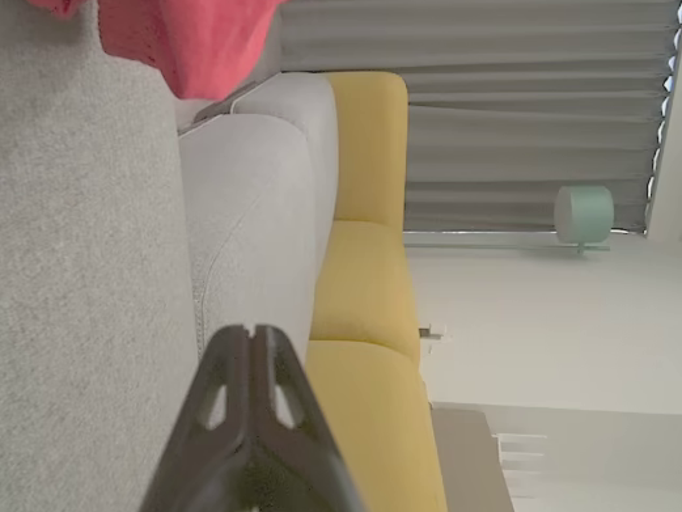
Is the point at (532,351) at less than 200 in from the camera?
Yes
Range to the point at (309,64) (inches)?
142.7 in
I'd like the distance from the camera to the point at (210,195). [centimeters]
83.5 cm
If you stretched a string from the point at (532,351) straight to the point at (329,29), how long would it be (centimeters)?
208.5 cm
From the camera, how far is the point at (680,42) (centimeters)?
356.1 cm
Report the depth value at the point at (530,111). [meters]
3.723 m
